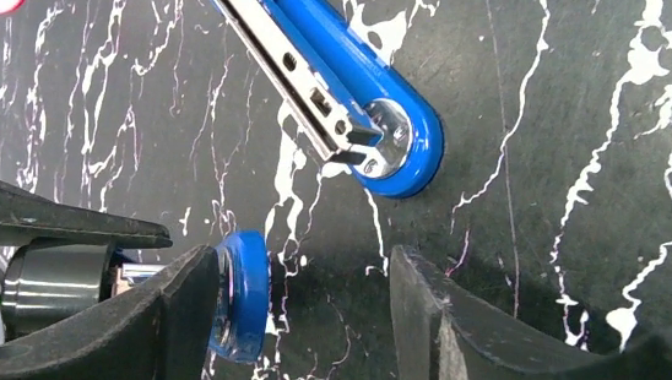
Input: Not the pixel distance, the real one: how far is the spot at pixel [297, 166] from the spot at pixel [312, 87]? A rough figure will do. Tell me briefly.
Output: It's about 5 cm.
Input: What's the range from the camera to the spot at pixel [98, 43]? A rough figure will do. Tell me briefly.
Output: Roughly 36 cm.
Input: At what distance from the camera does the spot at pixel [297, 166] appear? A rough figure will do. Tell me briefly.
Output: 23 cm or so.
Input: Can you tell how far the spot at pixel [312, 87] is from the camera? A rough figure will do. Tell me briefly.
Output: About 19 cm from the camera.
